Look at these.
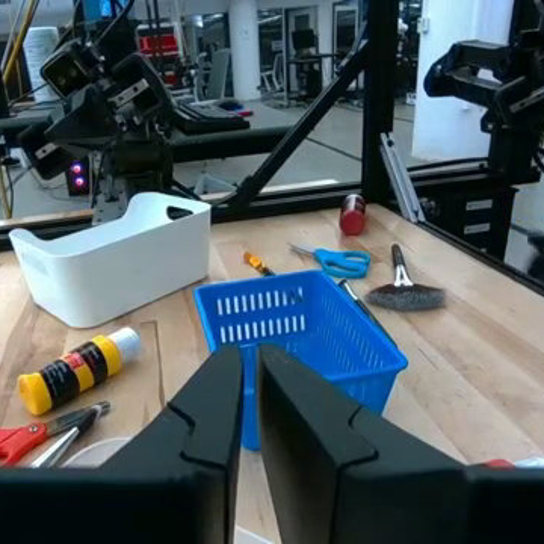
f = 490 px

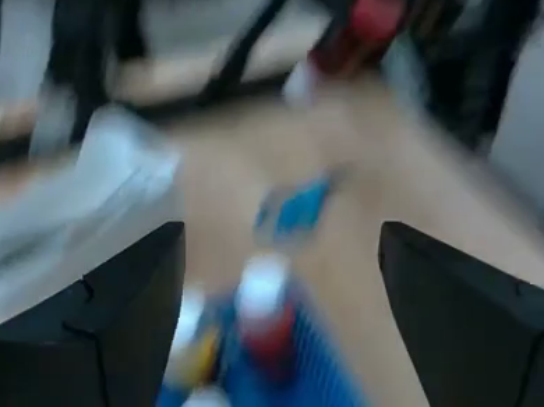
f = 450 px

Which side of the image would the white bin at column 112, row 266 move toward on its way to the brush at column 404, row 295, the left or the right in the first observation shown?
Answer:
right
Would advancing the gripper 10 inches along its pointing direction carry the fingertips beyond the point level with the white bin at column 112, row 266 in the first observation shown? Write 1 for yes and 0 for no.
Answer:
0
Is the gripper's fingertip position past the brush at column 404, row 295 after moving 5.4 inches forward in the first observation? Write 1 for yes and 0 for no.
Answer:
0
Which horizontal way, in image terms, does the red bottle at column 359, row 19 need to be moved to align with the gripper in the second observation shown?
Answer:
left
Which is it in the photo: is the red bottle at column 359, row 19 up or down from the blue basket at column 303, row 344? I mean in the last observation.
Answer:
up
